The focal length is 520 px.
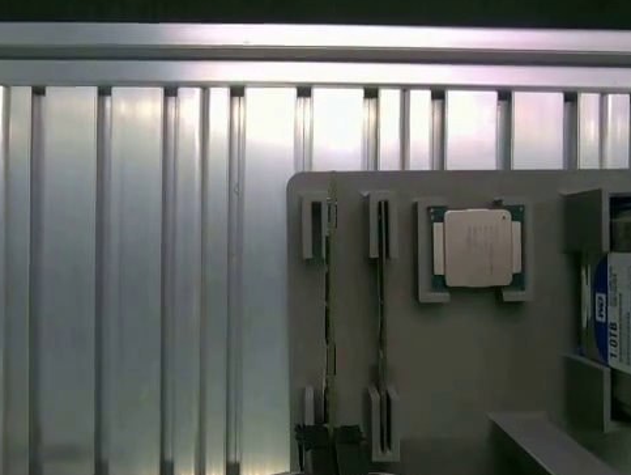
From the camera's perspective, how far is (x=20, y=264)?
0.30m

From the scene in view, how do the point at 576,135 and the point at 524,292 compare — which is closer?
the point at 524,292

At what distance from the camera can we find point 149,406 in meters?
0.30

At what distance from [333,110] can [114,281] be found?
0.543 ft

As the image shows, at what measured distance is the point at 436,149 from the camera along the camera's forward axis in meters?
0.31

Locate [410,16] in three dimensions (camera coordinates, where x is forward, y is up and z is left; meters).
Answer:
(1.174, 0.499, -0.216)

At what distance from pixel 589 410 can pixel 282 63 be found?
0.26 m

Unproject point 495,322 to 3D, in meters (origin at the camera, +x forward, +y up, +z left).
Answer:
(0.299, -0.049, -0.105)

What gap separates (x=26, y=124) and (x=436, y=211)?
247 mm

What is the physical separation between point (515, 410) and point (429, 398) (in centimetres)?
5.1

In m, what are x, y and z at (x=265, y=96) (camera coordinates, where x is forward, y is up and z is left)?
(0.307, 0.084, 0.030)

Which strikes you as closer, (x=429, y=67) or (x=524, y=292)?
(x=524, y=292)

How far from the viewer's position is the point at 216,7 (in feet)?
3.79

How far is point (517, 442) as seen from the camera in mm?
262

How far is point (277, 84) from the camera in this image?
12.13 inches

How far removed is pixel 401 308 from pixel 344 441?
16.9 centimetres

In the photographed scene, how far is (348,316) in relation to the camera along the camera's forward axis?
29.8 centimetres

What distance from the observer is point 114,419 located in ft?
0.99

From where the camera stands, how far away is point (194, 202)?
1.000ft

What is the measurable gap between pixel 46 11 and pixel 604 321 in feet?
4.18
